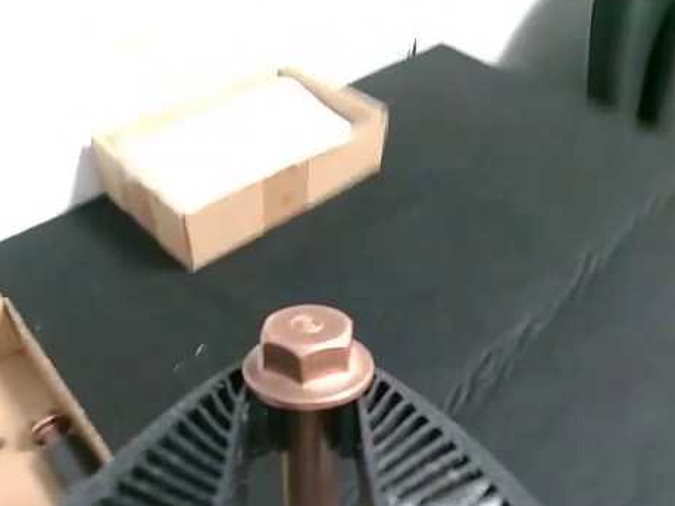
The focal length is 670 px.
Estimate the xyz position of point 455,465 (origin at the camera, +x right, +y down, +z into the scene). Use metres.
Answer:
(0.016, 0.030, 0.093)

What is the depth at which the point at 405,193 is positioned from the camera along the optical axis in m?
0.526

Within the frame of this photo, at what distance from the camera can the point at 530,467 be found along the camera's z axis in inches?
14.26

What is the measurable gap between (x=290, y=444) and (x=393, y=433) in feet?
0.078

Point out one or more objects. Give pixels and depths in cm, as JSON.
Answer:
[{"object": "copper hex-headed bolt", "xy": [308, 359], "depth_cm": 10.8}]

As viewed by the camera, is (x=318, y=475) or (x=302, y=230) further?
(x=302, y=230)

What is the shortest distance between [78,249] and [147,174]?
0.067 metres

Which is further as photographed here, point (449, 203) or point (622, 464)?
point (449, 203)

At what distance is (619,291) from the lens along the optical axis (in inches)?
18.42

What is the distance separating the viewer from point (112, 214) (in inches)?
18.56

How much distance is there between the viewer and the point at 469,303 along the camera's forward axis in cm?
44.5

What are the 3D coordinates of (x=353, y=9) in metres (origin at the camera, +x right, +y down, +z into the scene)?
(0.015, -0.220, 0.604)

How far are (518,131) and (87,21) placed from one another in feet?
1.224

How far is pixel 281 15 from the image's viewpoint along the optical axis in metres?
0.540

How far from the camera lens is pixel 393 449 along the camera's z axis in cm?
9.8

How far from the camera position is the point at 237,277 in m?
0.441

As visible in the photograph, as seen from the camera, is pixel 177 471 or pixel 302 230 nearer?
pixel 177 471

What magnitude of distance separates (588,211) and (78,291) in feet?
1.254
